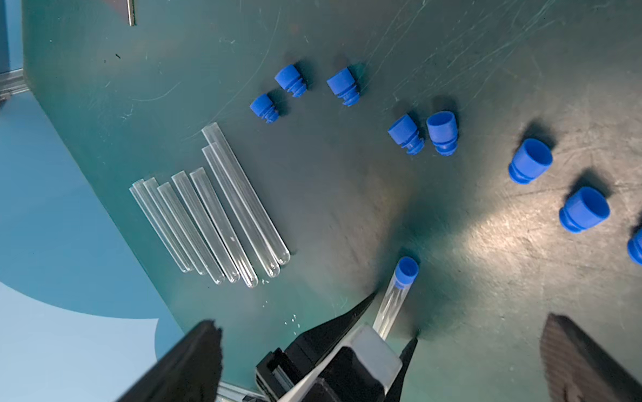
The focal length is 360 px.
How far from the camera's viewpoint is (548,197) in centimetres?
17.6

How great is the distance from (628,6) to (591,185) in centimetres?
7.6

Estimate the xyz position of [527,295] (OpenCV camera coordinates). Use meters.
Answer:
(0.126, 0.053, 0.216)

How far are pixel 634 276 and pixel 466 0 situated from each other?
0.494ft

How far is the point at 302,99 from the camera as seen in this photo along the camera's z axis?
26.7 centimetres

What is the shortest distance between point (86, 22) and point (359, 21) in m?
0.43

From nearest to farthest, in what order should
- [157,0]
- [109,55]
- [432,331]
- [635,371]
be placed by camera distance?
[635,371]
[432,331]
[157,0]
[109,55]

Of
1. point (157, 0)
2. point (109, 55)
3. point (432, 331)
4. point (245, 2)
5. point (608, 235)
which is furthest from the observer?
point (109, 55)

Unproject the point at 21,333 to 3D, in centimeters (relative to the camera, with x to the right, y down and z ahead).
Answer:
(-52.8, 21.1, 79.3)

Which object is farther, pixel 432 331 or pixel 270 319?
pixel 270 319

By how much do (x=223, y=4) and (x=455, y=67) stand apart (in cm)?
19.3

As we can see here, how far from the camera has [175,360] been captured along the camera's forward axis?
0.09 meters

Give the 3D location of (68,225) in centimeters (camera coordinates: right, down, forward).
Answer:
(-49.5, 3.5, 83.2)

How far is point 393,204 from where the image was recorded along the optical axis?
256mm

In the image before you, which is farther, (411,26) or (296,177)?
(296,177)

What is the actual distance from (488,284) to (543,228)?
0.194 ft

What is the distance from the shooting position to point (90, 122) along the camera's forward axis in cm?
64.5

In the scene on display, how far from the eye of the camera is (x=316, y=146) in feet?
0.93

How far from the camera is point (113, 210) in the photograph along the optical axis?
0.81m

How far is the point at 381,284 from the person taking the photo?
313 millimetres

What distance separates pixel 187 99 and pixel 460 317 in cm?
31.8

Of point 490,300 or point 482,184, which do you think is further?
point 490,300

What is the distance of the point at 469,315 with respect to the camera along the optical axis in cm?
25.8
